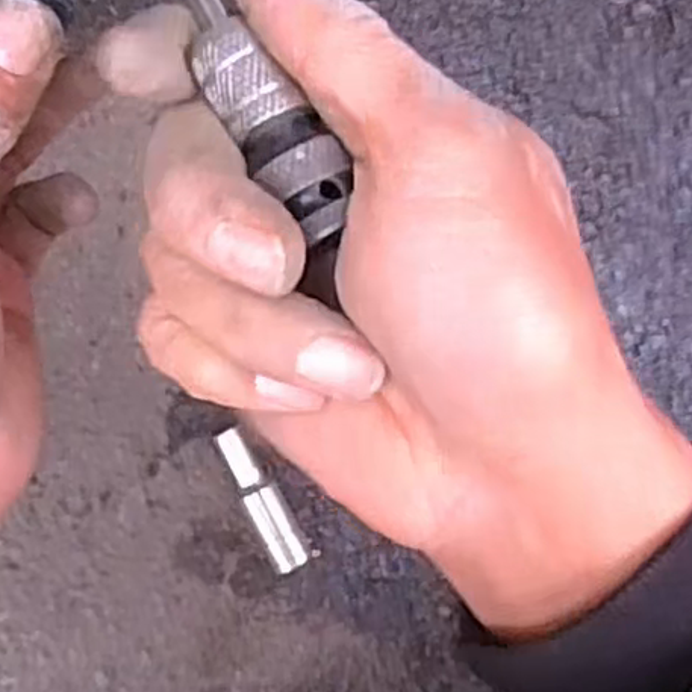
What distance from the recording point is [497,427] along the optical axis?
186 millimetres

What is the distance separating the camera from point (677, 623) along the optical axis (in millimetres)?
206

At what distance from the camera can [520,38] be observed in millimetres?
523

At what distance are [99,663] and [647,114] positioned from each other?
416 millimetres

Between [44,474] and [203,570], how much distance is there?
0.10 m

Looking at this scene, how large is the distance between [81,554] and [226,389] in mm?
337

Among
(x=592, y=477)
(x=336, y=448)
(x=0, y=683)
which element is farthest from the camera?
(x=0, y=683)

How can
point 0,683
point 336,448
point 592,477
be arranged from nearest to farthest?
point 592,477 < point 336,448 < point 0,683

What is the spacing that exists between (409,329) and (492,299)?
0.02m

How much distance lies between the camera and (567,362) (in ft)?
0.60

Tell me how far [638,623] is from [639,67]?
40.0 centimetres

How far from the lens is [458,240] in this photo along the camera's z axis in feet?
0.58

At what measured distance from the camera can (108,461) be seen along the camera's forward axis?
50.9cm

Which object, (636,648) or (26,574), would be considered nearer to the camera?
(636,648)

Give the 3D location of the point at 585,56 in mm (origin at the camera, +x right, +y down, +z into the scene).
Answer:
(134, -162, 527)

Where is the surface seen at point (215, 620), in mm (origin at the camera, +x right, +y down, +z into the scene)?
(-67, 141, 513)

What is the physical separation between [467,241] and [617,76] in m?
0.40

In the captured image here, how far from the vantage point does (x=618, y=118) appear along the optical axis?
53.0 centimetres

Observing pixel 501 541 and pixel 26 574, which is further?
pixel 26 574

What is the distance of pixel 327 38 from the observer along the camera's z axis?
188 mm

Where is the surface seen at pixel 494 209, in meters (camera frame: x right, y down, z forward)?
(0.028, -0.025, 0.177)

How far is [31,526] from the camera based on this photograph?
1.658ft

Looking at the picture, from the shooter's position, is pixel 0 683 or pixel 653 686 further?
pixel 0 683
